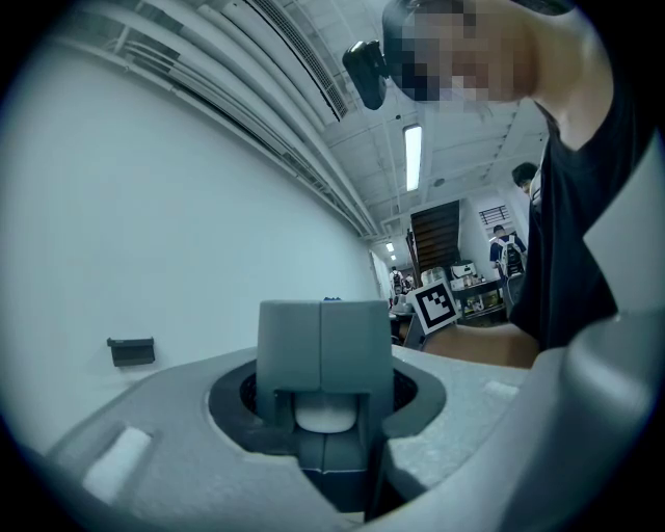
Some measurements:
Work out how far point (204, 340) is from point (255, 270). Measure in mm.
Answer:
approx 502 mm
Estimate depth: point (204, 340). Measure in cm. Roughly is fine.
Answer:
Approximately 56 cm.
